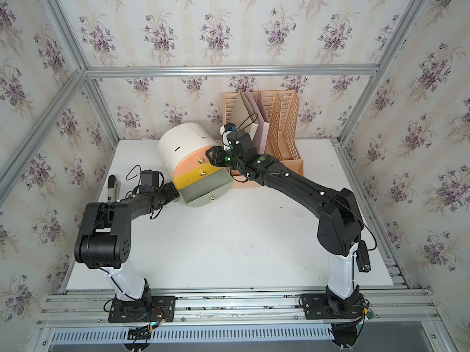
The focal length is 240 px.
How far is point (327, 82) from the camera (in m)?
1.051
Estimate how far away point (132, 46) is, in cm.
91.7
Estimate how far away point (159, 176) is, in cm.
83.1
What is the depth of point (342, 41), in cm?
91.6
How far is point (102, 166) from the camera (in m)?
1.139
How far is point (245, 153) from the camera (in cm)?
67.2
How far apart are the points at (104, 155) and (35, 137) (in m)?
0.461
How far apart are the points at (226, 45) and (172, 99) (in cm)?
34.5
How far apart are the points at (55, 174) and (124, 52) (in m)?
0.523
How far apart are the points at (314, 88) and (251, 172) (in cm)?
65.0
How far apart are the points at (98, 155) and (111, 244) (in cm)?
75.8
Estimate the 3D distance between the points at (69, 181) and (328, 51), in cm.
112.8
